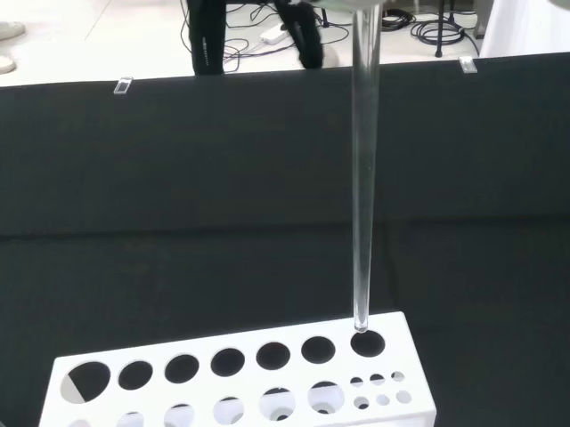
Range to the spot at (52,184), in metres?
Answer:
0.641 m
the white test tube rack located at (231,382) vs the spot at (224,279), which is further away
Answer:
The spot at (224,279)
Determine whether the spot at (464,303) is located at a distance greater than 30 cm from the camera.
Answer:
Yes
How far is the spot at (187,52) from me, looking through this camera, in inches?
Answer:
108.0 in
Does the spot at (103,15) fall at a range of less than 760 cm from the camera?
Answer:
Yes
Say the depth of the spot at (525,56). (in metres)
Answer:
0.813 m
